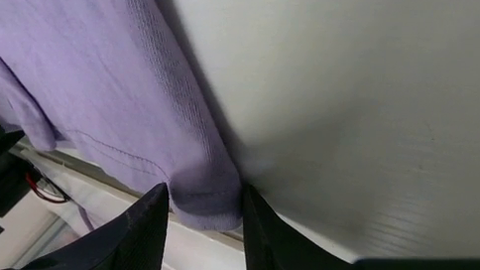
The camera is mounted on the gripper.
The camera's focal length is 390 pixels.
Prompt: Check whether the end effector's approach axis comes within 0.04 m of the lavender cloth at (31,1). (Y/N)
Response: N.

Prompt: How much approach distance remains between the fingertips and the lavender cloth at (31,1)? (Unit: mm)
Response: 39 mm or so.

